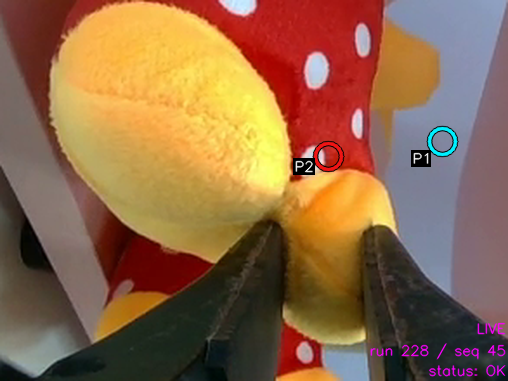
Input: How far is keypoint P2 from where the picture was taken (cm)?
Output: 13.1
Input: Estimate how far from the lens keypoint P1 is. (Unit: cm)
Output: 56.2
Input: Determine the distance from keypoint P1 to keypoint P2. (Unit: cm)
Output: 45.6
